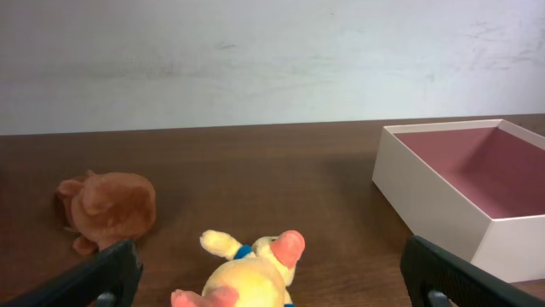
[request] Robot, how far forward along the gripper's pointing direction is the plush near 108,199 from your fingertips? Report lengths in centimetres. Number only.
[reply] 16.6
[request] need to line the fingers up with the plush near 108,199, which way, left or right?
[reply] left
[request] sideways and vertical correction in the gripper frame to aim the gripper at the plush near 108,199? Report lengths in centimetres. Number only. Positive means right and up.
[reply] [-17.3, -9.8]
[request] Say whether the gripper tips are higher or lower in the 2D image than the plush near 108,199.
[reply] lower
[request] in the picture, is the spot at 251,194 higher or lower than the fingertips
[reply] higher
